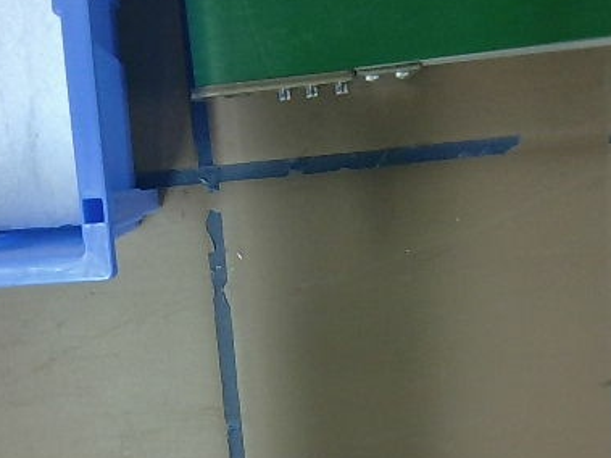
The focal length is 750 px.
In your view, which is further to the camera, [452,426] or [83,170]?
[452,426]

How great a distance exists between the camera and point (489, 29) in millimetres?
376

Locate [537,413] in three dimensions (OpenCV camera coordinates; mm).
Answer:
(144, 115, 468)

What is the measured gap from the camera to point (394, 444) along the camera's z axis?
18.29 inches

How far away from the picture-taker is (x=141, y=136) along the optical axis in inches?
17.43

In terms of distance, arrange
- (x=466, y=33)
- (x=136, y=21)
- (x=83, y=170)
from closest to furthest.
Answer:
(x=83, y=170) < (x=466, y=33) < (x=136, y=21)

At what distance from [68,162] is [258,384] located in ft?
0.57

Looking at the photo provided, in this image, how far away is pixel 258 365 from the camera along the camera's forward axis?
457 mm

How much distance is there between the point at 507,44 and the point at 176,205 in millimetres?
202

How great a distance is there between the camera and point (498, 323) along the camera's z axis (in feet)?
1.52

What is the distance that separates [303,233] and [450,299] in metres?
0.10

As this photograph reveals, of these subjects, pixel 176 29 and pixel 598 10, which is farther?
pixel 176 29

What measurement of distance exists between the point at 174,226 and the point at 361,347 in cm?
13.6

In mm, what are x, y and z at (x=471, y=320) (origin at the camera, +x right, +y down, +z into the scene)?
(101, 56, 461)

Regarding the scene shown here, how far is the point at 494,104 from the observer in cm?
45.2

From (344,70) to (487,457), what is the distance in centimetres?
25.8

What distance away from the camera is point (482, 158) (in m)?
0.45

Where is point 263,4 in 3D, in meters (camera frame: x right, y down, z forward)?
(-0.021, -0.108, 0.370)

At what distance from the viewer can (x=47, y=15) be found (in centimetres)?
40.5

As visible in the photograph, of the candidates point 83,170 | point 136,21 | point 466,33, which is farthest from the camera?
point 136,21

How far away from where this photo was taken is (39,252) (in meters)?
0.34

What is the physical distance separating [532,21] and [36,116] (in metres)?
0.26

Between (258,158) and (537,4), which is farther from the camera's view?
(258,158)
